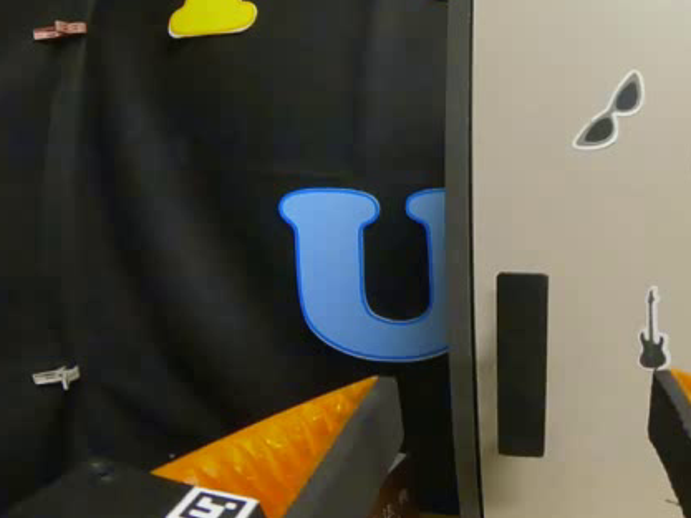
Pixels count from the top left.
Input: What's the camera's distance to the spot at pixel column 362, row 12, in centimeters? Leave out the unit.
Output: 78.8
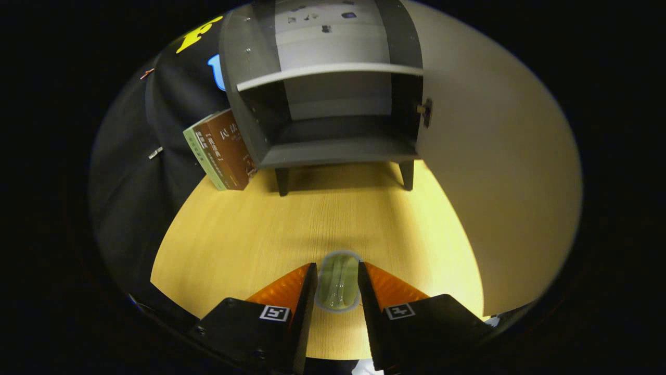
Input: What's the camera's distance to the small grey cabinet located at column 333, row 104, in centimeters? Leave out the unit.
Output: 46.7
